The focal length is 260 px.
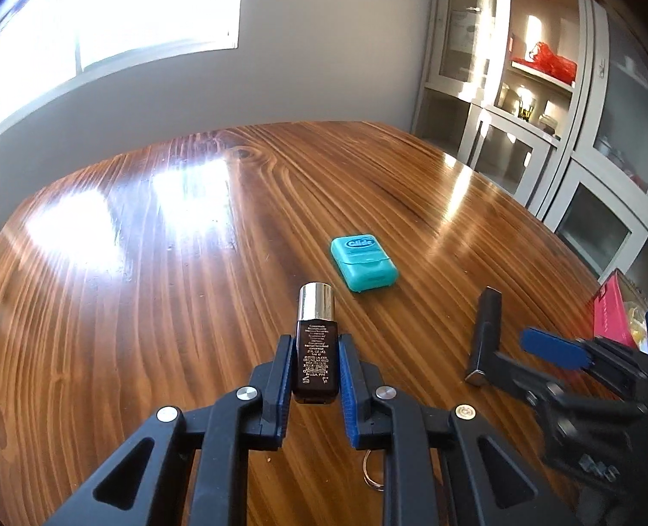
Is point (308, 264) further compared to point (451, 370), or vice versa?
point (308, 264)

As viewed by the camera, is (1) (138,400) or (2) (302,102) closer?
(1) (138,400)

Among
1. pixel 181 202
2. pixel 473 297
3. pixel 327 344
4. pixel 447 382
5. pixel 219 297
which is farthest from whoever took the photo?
pixel 181 202

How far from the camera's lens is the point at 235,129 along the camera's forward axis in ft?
1.617

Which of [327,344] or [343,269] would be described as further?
[343,269]

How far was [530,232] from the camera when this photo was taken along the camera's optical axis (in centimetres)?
31.7

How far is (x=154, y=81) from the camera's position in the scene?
66.1cm

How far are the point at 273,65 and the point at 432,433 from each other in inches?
46.57

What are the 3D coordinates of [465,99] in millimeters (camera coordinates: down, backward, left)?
(-795, -959, -688)

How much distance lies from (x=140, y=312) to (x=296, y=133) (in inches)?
17.55

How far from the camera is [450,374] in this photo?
0.494 feet

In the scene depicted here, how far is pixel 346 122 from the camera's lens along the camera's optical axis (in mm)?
601

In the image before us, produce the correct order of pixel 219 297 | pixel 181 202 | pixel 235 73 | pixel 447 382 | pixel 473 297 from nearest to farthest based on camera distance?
1. pixel 447 382
2. pixel 219 297
3. pixel 473 297
4. pixel 181 202
5. pixel 235 73

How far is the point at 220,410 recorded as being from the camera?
0.066 metres

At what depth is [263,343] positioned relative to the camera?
156 mm

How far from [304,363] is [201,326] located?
0.297ft

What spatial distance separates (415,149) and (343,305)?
1.477ft

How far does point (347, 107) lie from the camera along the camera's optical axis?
1110mm

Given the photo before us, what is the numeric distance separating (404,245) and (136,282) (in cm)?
24.3

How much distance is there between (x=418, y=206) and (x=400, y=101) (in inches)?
48.62

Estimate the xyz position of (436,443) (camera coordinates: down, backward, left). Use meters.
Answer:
(0.055, -0.062, -0.036)

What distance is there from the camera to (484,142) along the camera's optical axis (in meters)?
0.991

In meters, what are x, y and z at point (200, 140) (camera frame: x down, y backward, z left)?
(-0.245, -0.437, 0.239)
